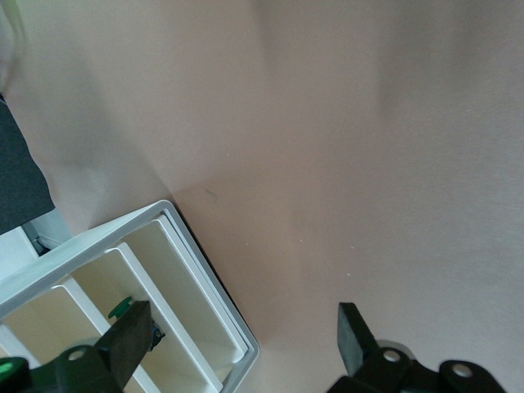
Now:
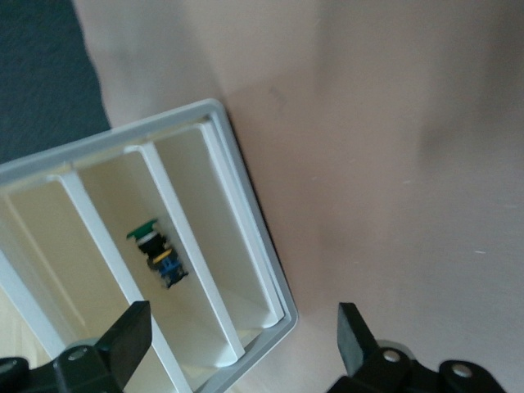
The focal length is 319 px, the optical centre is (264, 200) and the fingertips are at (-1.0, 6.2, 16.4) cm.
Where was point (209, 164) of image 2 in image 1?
[168, 246]
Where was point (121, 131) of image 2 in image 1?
[100, 239]
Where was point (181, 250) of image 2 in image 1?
[156, 316]
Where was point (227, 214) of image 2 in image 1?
[188, 280]
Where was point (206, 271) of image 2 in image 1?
[181, 327]
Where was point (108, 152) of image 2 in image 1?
[93, 257]
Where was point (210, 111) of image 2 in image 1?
[162, 209]
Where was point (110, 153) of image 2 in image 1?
[94, 257]
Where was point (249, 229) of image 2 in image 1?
[208, 289]
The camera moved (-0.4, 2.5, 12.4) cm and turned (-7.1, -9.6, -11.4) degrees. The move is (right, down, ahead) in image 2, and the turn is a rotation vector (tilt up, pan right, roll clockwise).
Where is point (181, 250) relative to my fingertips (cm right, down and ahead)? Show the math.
Same point in image 1: (156, 316)
Lens distortion: small
With the camera's turn undone = (156, 316) rotated by (7.1, 9.6, 11.4) degrees = (200, 253)
Disparity in x = 200 − 181 = 19 px
Pixels from centre = 200 − 264 = -64 px
Depth = (focal length × move right − pixels from centre × move ahead) ÷ disparity = (319 × (-0.4) − (-64) × 12.4) ÷ 19 = (-127.6 − (-793.6)) ÷ 19 = 666 ÷ 19 = 35.1 cm
Right of the camera = (x − centre x) × depth ÷ focal length = (181 − 264) × 35.1 ÷ 319 = -9.1 cm
Down from the camera = (y − centre y) × depth ÷ focal length = (250 − 200) × 35.1 ÷ 319 = 5.5 cm
Offset = (right, down, depth) − fingertips = (-9.1, 5.5, 35.1) − (-1.0, 6.2, 16.4) = (-8.1, -0.7, 18.7) cm
Between the fingers? no
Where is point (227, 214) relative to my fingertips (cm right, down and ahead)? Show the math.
Same point in image 1: (188, 280)
Lens distortion: small
With the camera's turn undone = (188, 280) rotated by (7.1, 9.6, 11.4) degrees = (234, 227)
Disparity in y = 227 − 214 = 13 px
Pixels from centre = 227 − 200 = 27 px
Depth = (focal length × move down − pixels from centre × move ahead) ÷ disparity = (319 × 2.5 − 27 × 12.4) ÷ 13 = (797.5 − 334.8) ÷ 13 = 462.7 ÷ 13 = 35.6 cm
Right of the camera ≈ -4.2 cm
Down from the camera ≈ 1.7 cm
Offset = (right, down, depth) − fingertips = (-4.2, 1.7, 35.6) − (-1.0, 6.2, 16.4) = (-3.2, -4.5, 19.2) cm
Between the fingers? no
